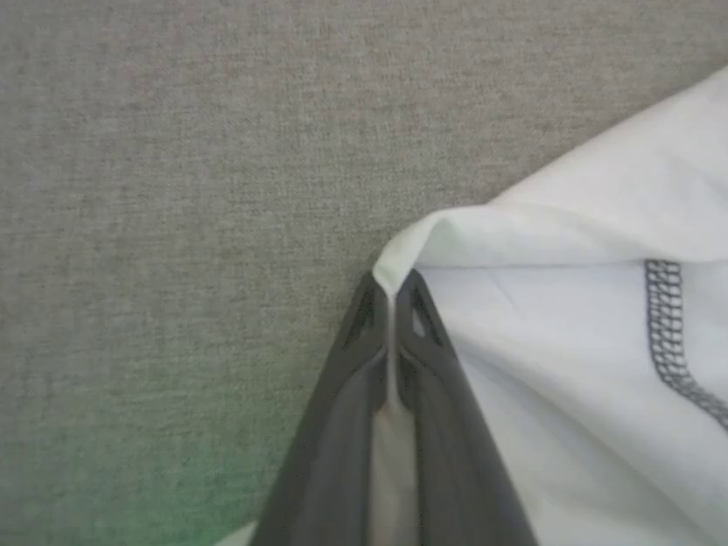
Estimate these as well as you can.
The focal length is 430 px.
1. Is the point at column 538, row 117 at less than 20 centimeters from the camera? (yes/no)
yes
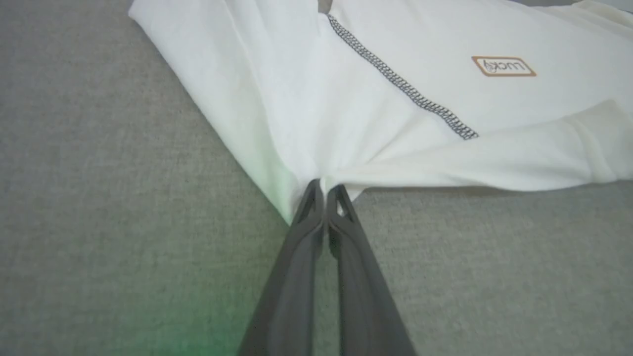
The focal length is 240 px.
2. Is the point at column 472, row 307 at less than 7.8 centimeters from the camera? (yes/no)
no
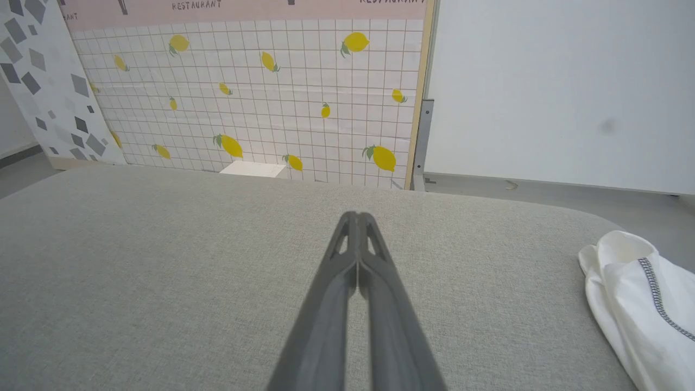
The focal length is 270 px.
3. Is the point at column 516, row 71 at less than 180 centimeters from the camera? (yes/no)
yes
